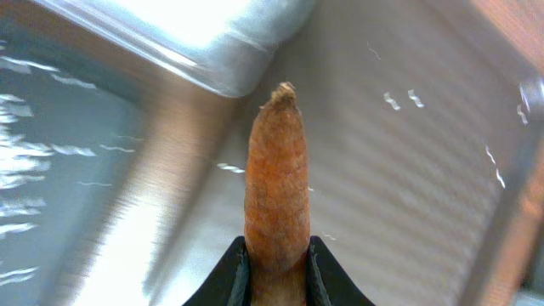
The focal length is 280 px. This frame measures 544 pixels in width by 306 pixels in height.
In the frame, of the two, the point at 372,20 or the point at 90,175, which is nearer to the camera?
the point at 90,175

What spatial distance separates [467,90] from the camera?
0.876ft

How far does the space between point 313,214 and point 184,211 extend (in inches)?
3.86

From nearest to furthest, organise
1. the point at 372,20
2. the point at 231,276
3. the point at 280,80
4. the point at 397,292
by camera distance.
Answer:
the point at 231,276
the point at 280,80
the point at 372,20
the point at 397,292

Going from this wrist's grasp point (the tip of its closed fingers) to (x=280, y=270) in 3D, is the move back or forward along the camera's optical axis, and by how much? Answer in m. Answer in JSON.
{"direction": "back", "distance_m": 0.022}

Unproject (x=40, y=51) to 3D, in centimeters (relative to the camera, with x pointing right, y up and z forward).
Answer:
(-13.3, 5.8, 15.5)

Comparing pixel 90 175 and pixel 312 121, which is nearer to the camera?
pixel 90 175

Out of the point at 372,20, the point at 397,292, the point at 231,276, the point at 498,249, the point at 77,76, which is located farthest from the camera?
the point at 498,249

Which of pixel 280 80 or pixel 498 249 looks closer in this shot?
pixel 280 80

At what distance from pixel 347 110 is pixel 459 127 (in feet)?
0.421

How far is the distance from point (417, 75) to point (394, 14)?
0.056 meters

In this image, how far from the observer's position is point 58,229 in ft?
0.538

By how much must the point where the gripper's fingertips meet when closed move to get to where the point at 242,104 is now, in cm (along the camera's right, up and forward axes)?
(-2.1, 6.8, 10.1)

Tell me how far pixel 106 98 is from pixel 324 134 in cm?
15.2

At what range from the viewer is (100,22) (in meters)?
0.162

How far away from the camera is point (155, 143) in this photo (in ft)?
0.588

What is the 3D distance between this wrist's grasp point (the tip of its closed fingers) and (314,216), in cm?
13.0

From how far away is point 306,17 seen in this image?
0.207 meters

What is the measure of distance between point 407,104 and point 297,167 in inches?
8.18

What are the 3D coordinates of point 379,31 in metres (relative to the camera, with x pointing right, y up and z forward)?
(0.088, 0.102, 0.230)

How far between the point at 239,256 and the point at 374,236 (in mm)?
195

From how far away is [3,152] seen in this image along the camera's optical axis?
0.502 ft

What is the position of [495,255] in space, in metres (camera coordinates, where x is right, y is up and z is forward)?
(0.230, -0.106, 0.284)

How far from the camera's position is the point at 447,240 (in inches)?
10.61

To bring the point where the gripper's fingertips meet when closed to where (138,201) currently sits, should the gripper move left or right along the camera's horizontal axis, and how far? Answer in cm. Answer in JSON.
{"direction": "left", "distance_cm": 8.7}

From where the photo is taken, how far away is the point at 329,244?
0.226m

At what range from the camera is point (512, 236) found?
1.005 feet
